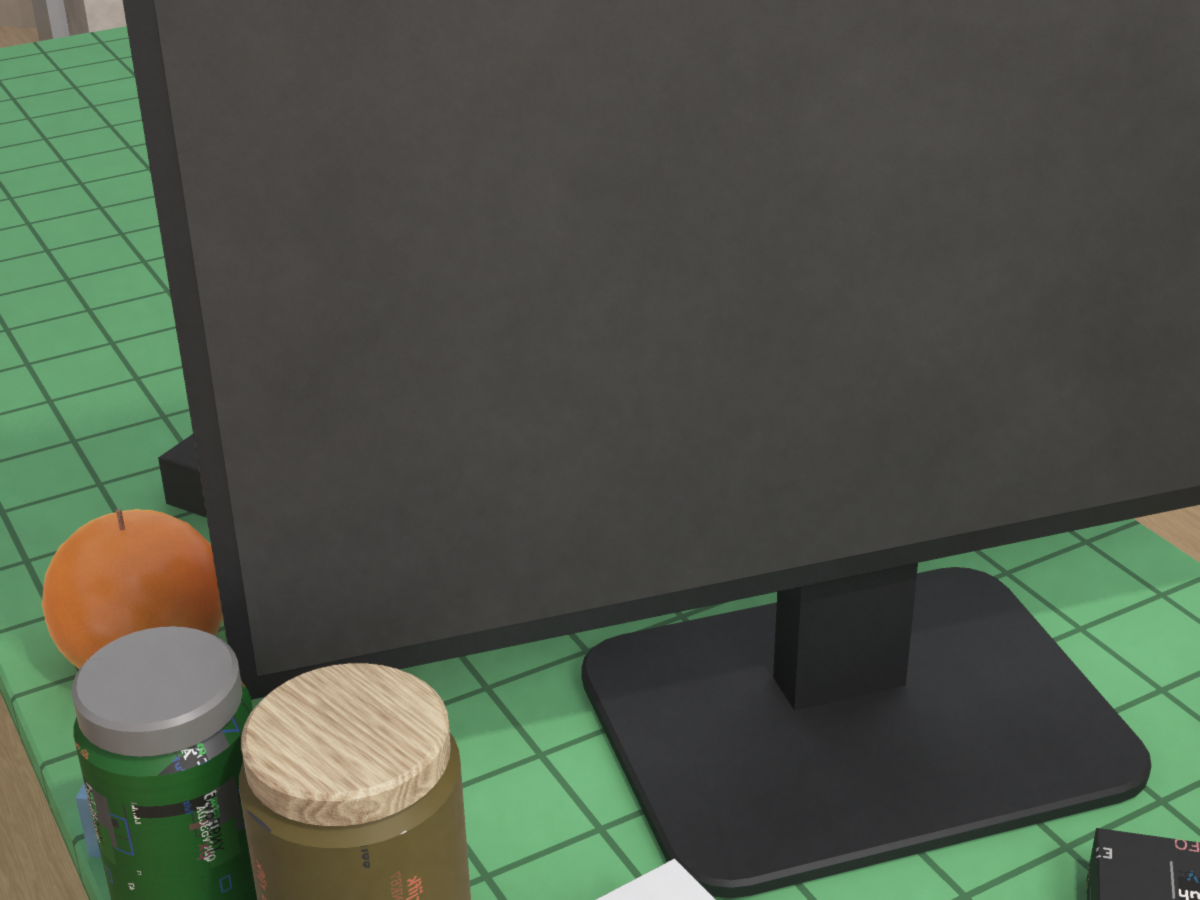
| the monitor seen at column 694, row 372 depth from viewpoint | 66 cm |
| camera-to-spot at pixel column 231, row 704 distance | 62 cm |
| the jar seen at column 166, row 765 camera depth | 60 cm |
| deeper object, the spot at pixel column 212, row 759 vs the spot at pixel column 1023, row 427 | the spot at pixel column 1023, row 427 |
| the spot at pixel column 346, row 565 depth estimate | 65 cm |
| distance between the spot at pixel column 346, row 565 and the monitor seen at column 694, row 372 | 15 cm |
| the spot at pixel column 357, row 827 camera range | 57 cm |
